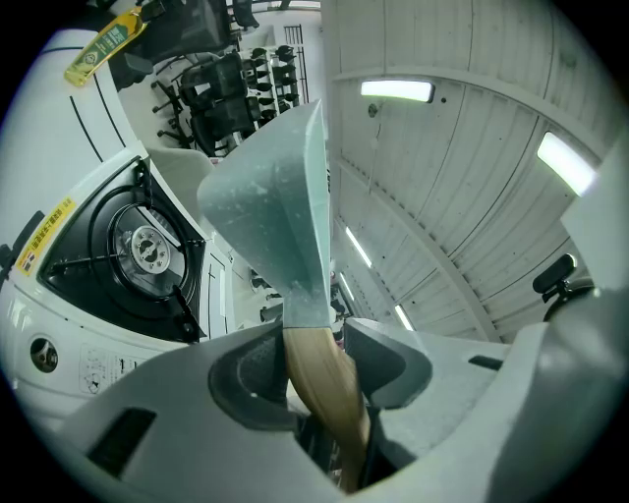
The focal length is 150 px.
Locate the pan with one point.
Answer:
(270,207)

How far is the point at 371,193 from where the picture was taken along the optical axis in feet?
8.165

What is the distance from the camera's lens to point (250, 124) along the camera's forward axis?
57.67 inches

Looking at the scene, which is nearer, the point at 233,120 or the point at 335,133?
the point at 233,120

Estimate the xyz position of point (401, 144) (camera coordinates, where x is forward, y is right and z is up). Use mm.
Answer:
(1648, 1185, 1448)

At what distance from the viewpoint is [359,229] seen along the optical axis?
12.563 feet

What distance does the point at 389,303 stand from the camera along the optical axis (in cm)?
309.8

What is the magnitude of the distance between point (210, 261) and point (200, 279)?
0.698 ft

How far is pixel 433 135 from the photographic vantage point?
114.3 centimetres

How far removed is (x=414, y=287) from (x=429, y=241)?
3.309 feet

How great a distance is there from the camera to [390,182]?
7.105 feet

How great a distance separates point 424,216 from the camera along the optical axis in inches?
69.55

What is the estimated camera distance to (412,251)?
7.165 feet

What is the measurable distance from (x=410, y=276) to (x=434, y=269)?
611mm

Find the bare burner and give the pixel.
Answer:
(138,250)

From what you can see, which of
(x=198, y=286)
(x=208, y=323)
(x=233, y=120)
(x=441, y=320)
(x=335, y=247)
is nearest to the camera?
(x=198, y=286)

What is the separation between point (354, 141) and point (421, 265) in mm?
2709

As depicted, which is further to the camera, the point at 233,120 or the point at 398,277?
the point at 398,277

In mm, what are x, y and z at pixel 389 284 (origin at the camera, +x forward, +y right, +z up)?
(3121, 1667, -800)
